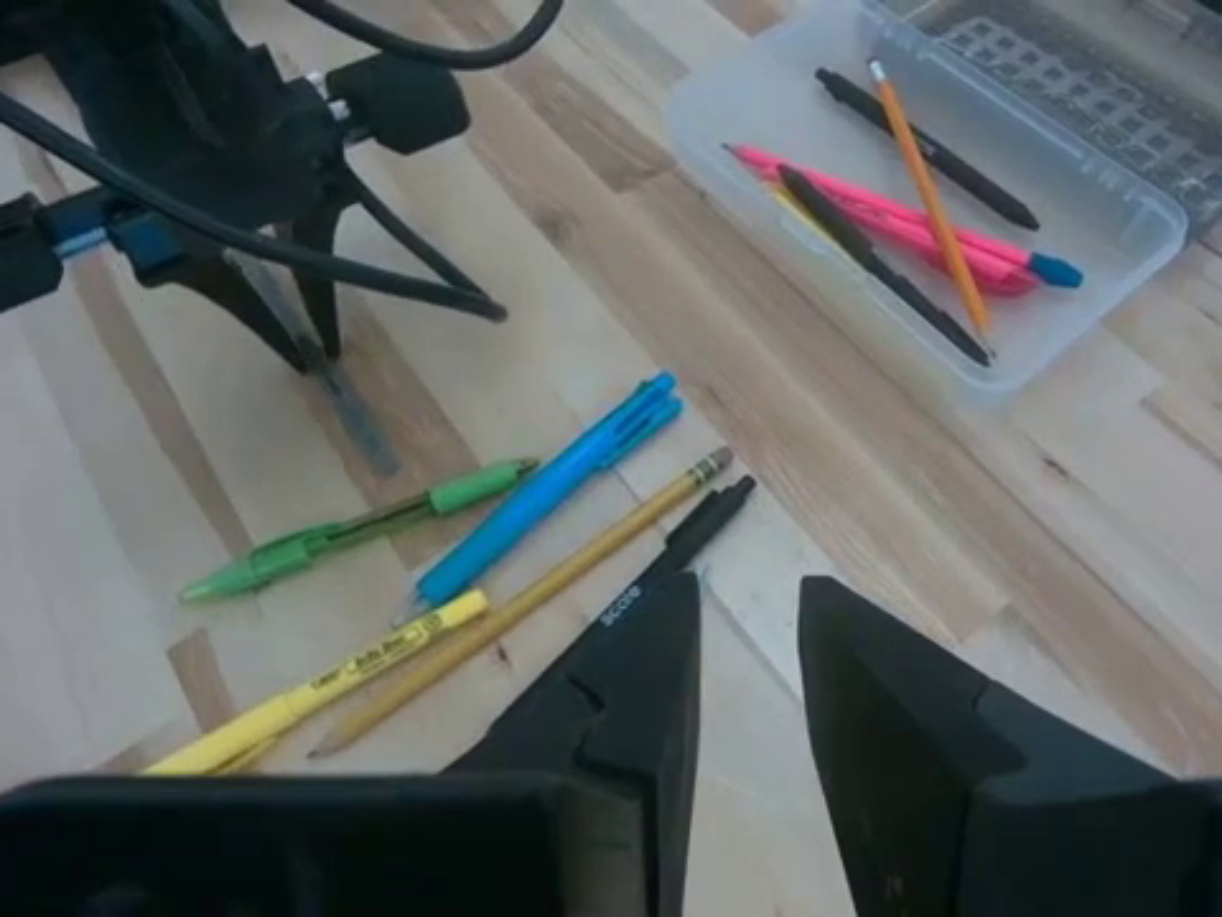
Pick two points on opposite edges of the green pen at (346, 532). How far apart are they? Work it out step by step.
Real size ≈ 14.4 cm
Edge pixels: (181, 597), (537, 459)
Size in pixels = √((537 - 181)² + (597 - 459)²) = 382 px
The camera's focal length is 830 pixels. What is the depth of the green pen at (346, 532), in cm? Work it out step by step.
Distance = focal length · real size / size in pixels = 830 · 14.4 / 382 = 31.3 cm
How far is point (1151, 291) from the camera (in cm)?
38.5
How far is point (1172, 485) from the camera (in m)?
0.34
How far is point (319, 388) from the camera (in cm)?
36.0
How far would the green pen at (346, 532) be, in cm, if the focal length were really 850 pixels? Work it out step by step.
Distance = focal length · real size / size in pixels = 850 · 14.4 / 382 = 32.0 cm
